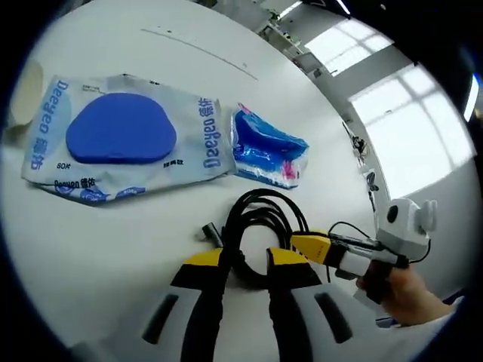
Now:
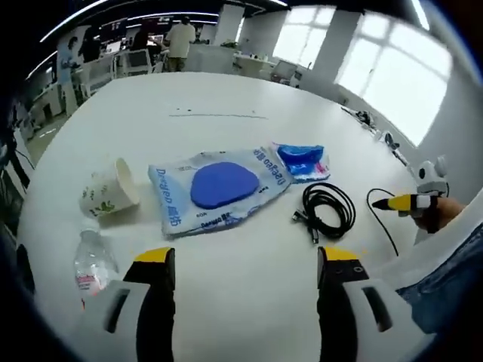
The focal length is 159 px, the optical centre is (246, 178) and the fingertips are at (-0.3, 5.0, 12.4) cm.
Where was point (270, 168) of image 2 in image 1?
[207, 134]
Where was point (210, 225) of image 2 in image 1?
[64, 187]
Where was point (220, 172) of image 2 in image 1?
[128, 109]
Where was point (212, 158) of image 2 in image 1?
[133, 85]
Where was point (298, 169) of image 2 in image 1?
[255, 156]
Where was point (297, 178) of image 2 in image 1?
[244, 169]
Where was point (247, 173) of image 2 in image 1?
[167, 126]
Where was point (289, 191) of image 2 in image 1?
[220, 184]
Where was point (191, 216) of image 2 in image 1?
[53, 162]
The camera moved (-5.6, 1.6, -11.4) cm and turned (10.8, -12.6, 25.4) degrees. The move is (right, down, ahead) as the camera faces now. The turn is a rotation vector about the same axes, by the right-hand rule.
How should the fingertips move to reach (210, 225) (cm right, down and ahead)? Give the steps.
Match in image 1: (64, 187)
Lens distortion: too large to triangulate
Estimated depth ≈ 19.0 cm
Right of the camera ≈ -4.6 cm
Down from the camera ≈ 5.8 cm
Offset = (right, down, depth) - fingertips = (-4.6, 5.8, 19.0) - (-0.3, 5.0, 12.4) = (-4.3, 0.8, 6.6) cm
If I closed now, would that point be between the fingertips? no
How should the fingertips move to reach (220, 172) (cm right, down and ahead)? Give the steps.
Match in image 1: (128, 109)
Lens distortion: too large to triangulate
Estimated depth ≈ 24.8 cm
Right of the camera = (x - centre x) · depth / focal length = (220 - 246) · 24.8 / 159 = -4.1 cm
Down from the camera = (y - centre y) · depth / focal length = (172 - 178) · 24.8 / 159 = -0.9 cm
Offset = (right, down, depth) - fingertips = (-4.1, -0.9, 24.8) - (-0.3, 5.0, 12.4) = (-3.8, -5.9, 12.4) cm
If I closed now, would that point be between the fingertips? no
